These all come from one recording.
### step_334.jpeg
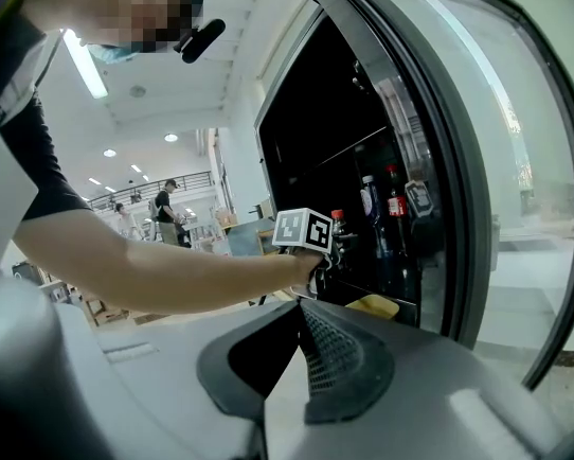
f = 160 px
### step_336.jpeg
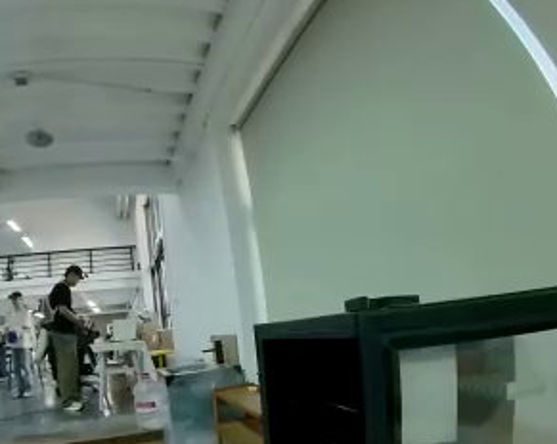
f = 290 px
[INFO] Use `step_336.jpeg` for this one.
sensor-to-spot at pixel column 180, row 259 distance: 3.08 metres
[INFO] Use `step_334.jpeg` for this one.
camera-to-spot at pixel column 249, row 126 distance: 1.69 metres
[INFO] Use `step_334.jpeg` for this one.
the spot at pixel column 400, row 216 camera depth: 0.33 metres
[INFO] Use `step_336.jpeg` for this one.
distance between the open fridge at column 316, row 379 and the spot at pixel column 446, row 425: 0.39 metres
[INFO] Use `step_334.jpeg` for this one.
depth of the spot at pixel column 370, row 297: 0.39 metres
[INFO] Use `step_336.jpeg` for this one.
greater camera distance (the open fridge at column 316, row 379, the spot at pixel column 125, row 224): The spot at pixel column 125, row 224
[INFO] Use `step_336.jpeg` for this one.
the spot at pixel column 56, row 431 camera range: 1.55 metres
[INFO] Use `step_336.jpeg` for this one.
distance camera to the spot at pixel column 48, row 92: 1.69 metres
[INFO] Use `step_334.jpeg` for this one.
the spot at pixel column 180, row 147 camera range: 4.70 metres
